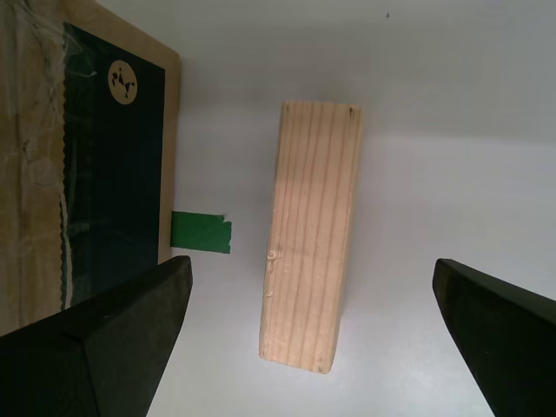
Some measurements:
Q: Nearer to camera: the point at (83, 83), or the point at (142, 338)?
A: the point at (142, 338)
Q: The point at (145, 145) is how far from the camera?
A: 0.200 meters
Q: Give the 3D distance separating the point at (512, 212) and the point at (80, 373).
A: 0.219 meters
Q: Which of these is closer to the viewer: the point at (512, 212) or the point at (122, 308)?
A: the point at (122, 308)
Q: depth of the point at (468, 317)
A: 0.088 meters
Q: How far back from the lens is the point at (80, 373)?
A: 0.058 meters
Q: How long would a straight line from the point at (142, 338) to the point at (145, 145) be?
A: 0.148 meters
Q: How far is the point at (83, 83) located from the point at (468, 317)?
A: 0.174 meters
